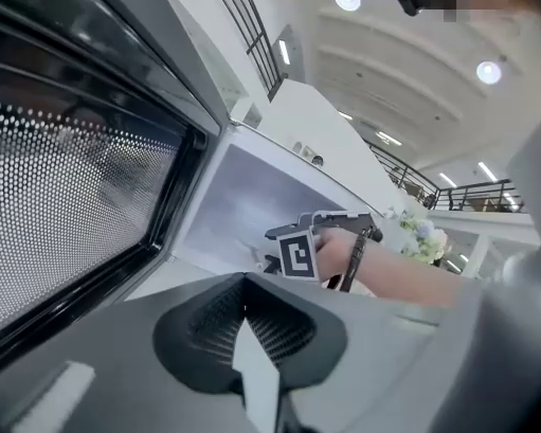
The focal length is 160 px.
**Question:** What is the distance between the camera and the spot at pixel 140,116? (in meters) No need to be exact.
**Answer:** 0.06 meters

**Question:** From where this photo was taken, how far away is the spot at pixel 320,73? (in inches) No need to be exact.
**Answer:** 146 inches

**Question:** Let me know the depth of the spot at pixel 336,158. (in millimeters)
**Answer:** 2950 millimeters

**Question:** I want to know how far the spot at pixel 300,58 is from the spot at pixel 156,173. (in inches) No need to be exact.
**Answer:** 202 inches

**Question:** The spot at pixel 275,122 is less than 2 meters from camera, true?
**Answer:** no

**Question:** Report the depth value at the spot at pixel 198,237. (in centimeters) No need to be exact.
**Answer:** 25 centimeters

